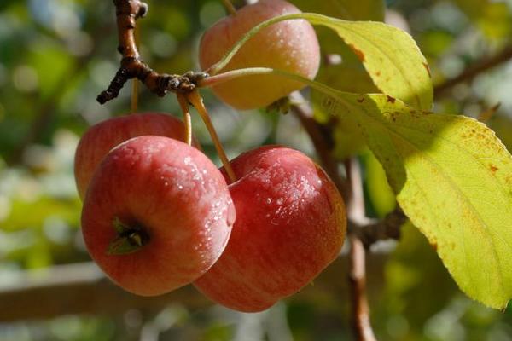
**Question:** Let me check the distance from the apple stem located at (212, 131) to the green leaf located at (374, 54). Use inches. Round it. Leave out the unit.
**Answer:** 2

